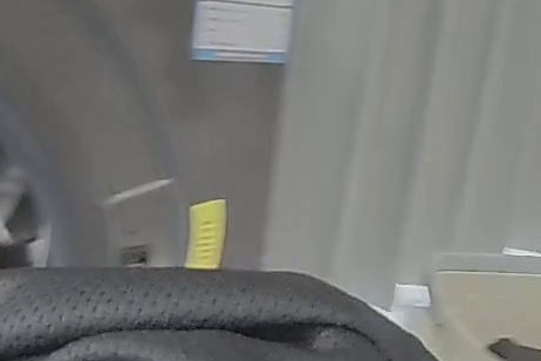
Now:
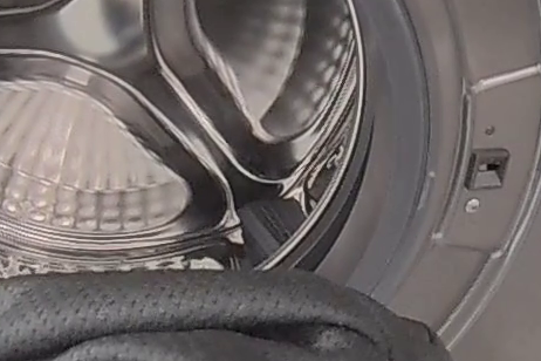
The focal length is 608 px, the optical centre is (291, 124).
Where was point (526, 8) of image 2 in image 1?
[144, 140]
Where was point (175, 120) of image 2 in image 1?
out of view
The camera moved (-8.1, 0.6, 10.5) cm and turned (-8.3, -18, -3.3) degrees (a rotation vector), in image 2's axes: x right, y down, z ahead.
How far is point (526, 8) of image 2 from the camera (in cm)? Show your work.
In image 1: (144, 140)
Lens distortion: too large to triangulate
Depth: about 26.7 cm
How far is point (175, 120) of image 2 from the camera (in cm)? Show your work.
In image 1: out of view, so can't triangulate
Depth: about 55.9 cm
